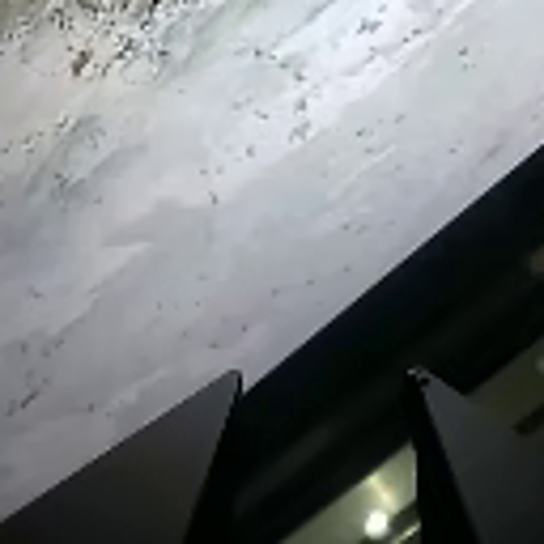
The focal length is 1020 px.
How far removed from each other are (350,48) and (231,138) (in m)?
0.060

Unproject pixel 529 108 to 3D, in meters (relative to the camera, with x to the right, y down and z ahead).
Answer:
(0.099, -0.063, 0.388)

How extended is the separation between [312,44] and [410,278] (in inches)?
4.16

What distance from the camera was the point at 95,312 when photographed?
45.2 centimetres

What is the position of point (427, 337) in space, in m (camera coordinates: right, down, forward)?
(0.066, 0.028, 0.435)

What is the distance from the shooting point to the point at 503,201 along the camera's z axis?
0.406 meters

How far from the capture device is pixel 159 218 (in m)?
0.429

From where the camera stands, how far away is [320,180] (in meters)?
0.413

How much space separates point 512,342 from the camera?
430 millimetres

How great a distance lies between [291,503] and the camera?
478mm

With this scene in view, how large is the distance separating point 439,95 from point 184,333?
15.2 centimetres

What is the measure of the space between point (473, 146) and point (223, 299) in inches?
4.92

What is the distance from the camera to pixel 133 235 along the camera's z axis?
43.4 cm

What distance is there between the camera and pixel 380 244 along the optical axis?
42.0 cm

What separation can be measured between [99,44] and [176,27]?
32 millimetres

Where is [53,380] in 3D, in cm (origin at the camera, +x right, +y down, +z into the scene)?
(-9.9, 4.9, 46.9)

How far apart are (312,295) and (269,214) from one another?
4.0 cm

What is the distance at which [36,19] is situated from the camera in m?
0.402
